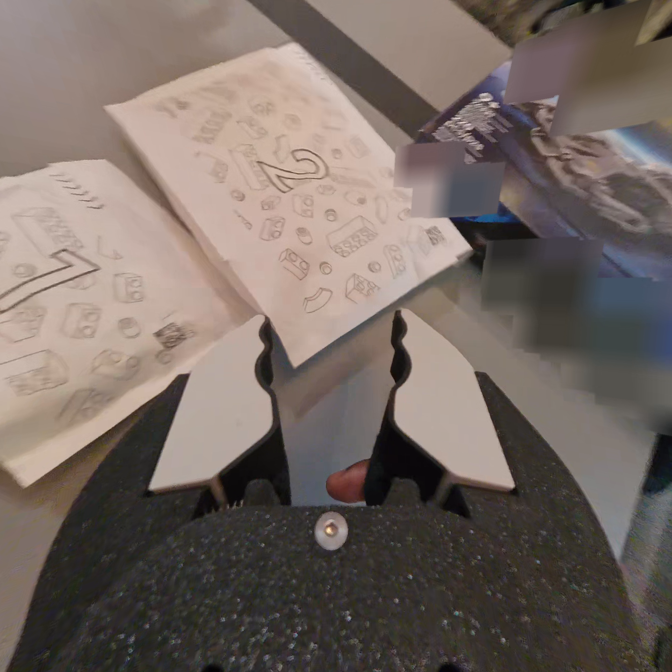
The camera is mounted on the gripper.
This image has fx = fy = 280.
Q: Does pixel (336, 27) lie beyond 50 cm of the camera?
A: No.
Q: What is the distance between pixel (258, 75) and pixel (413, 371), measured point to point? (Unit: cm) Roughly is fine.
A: 22 cm.
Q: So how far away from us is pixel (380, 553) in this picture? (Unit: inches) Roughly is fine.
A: 2 in.
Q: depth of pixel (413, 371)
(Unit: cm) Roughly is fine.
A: 9 cm.
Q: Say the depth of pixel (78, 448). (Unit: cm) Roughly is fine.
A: 12 cm.
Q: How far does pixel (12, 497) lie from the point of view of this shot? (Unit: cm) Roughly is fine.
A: 12 cm.
